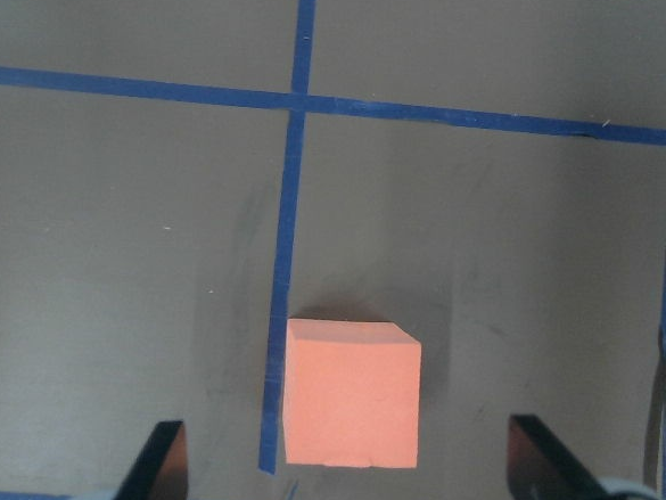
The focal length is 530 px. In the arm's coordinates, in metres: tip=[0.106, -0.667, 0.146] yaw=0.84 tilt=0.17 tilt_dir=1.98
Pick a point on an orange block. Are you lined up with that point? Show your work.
Orange block: at (351, 371)
Spot straight below the gripper: (318, 374)
Error right in the image ≈ 0.016 m
Error up in the image ≈ 0.001 m
Image right, in the arm's axes = (cos(yaw), sin(yaw)) = (cos(0.84), sin(0.84)) = (0.667, 0.745)
Image up, in the arm's axes = (-sin(yaw), cos(yaw)) = (-0.745, 0.667)
Move = error right × image right + error up × image up = 0.016 × (0.667, 0.745) + 0.001 × (-0.745, 0.667) = (0.010, 0.013) m
Goal = tip + move = (0.106, -0.667) + (0.010, 0.013) = (0.116, -0.654) m
Length of the move = √(0.010² + 0.013²) = 0.016 m
Lined up (within 0.02 m)? 0.016 < 0.02, so yes
